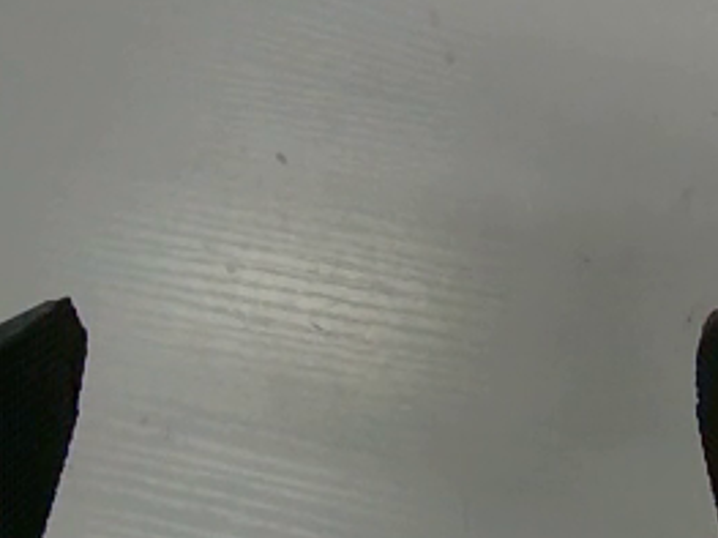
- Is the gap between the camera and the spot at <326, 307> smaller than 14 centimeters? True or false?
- False
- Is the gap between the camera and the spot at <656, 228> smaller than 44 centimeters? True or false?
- True
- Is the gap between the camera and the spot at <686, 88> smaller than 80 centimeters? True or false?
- True
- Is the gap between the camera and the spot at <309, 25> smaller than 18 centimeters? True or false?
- False
